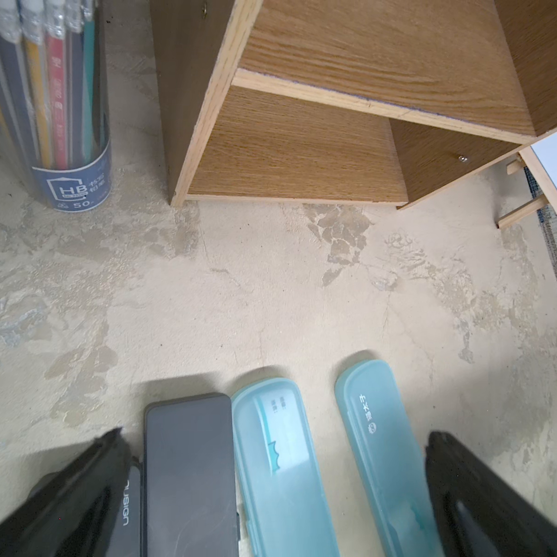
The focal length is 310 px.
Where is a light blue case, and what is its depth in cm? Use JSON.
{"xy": [281, 482], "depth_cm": 27.6}
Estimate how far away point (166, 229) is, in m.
0.30
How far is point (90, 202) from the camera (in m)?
0.26
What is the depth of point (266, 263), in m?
0.34
